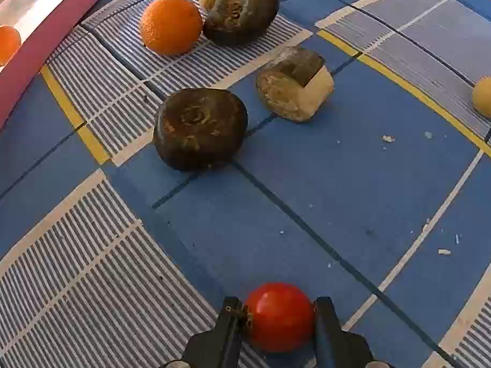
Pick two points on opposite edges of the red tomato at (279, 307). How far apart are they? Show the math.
Physical size ≈ 2.5 cm
Opposite edges: (279, 282), (279, 352)
Size in pixels = 352 − 282 = 70 px
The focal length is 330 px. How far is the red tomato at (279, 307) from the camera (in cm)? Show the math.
Depth = focal length × physical size ÷ size in pixels = 330 × 2.5 ÷ 70 = 11.8 cm
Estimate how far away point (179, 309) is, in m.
0.12
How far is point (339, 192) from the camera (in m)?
0.15
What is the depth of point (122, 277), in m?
0.13
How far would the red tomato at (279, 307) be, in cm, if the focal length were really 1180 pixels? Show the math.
Depth = focal length × physical size ÷ size in pixels = 1180 × 2.5 ÷ 70 = 42.1 cm
